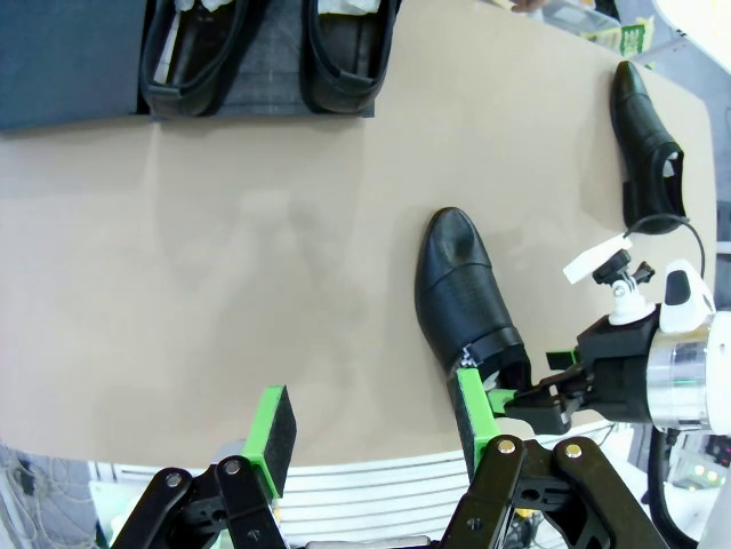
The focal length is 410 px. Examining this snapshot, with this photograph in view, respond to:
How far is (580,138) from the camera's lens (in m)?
0.509

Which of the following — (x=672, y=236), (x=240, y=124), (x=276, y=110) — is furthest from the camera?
(x=672, y=236)

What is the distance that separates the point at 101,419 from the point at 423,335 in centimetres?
39.1

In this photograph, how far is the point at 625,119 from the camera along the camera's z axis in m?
0.495

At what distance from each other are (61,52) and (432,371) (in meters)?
0.536

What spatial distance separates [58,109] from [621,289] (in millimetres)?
521

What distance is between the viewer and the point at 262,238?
42.2 centimetres

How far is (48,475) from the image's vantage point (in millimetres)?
1122

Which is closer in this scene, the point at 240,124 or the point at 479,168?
the point at 240,124

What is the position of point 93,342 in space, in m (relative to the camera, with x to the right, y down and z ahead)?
(-0.303, 0.067, 0.384)

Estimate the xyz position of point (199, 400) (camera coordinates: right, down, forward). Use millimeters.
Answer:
(-186, 131, 418)

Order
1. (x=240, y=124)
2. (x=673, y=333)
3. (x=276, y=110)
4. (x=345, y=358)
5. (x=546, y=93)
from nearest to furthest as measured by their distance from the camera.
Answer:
1. (x=673, y=333)
2. (x=276, y=110)
3. (x=240, y=124)
4. (x=345, y=358)
5. (x=546, y=93)

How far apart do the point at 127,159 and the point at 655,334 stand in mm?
513

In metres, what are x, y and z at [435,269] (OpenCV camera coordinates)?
(0.071, -0.013, 0.436)

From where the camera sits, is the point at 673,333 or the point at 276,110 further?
the point at 276,110

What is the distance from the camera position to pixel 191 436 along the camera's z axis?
1.371ft

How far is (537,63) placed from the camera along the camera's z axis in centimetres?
48.4

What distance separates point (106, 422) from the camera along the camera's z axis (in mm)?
392

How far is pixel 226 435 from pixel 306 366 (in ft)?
0.404

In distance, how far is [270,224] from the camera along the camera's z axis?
0.423 meters

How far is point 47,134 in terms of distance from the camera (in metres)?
0.348

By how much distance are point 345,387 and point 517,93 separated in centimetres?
42.6

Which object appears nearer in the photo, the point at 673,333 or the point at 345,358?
the point at 673,333
